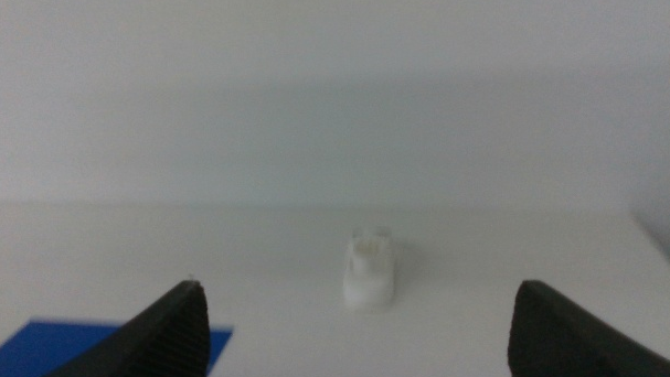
- At which pixel can you see the mat, and how far away, in centimetres?
- (61, 344), 43 centimeters
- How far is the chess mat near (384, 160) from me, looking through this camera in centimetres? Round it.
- I can't find the chess mat in this picture.
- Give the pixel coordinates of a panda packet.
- I'd need a view that shows the panda packet, and this one doesn't.
- Please tell me the depth of the surface at (142, 51) as seen from the camera. Answer in centimetres. Round it.
- 62 centimeters
- Check the photo: how much farther is the surface at (621, 101) than the surface at (387, 352) in centimetres? Round it.
- 18 centimeters
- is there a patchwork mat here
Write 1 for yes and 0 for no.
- 0
